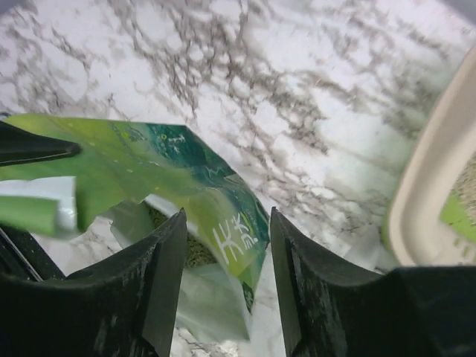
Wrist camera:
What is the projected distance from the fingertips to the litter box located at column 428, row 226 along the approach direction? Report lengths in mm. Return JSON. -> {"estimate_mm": 73}
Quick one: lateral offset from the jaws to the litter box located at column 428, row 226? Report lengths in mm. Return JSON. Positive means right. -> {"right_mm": 201}
